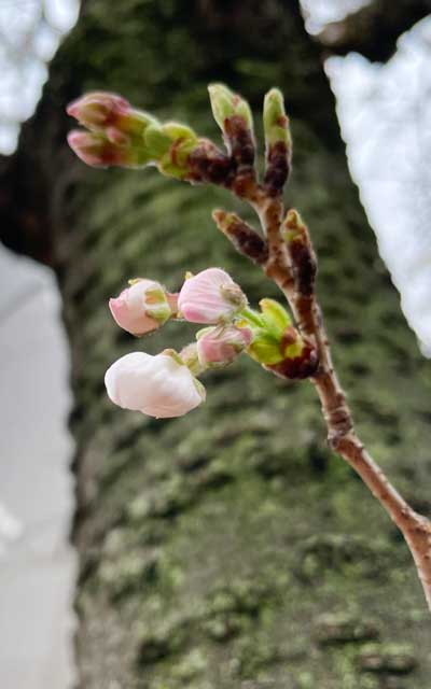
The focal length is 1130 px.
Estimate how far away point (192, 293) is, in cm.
13.8
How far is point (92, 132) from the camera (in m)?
0.167
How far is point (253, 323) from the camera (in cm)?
14.4
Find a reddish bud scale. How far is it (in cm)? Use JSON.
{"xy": [303, 266], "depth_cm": 14.6}
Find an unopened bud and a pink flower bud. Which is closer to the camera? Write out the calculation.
Unopened bud: at (276, 142), depth ≈ 15.6 cm
Pink flower bud: at (153, 385), depth ≈ 13.4 cm
Compare the depths: 13.4 < 15.6
Closer: pink flower bud
